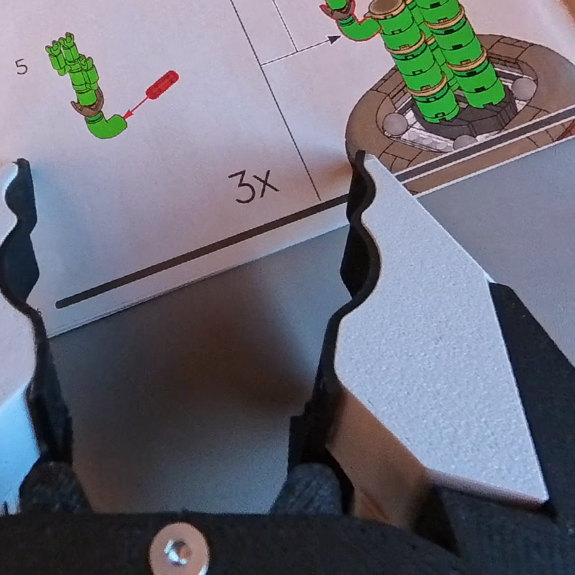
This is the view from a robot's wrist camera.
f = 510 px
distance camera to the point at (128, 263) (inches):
5.5
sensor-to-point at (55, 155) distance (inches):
5.4
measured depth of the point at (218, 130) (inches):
5.8
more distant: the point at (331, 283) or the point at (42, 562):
point at (331, 283)
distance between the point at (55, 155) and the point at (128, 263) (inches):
1.6
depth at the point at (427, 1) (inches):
6.2
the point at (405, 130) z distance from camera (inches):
6.1
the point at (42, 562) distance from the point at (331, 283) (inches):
4.3
